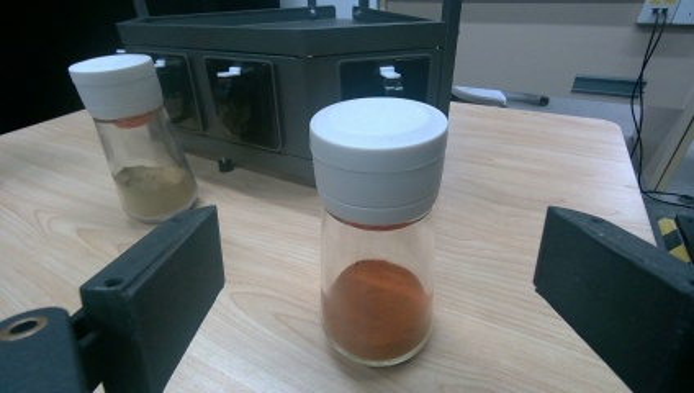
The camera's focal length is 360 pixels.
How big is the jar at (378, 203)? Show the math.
Physical size ≈ 12.9 cm
Edge pixels: (378, 99), (378, 365)
Size in the image = 365 − 99 = 266 px
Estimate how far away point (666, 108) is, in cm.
116.5
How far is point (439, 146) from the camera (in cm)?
12.7
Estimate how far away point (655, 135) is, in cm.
121.4
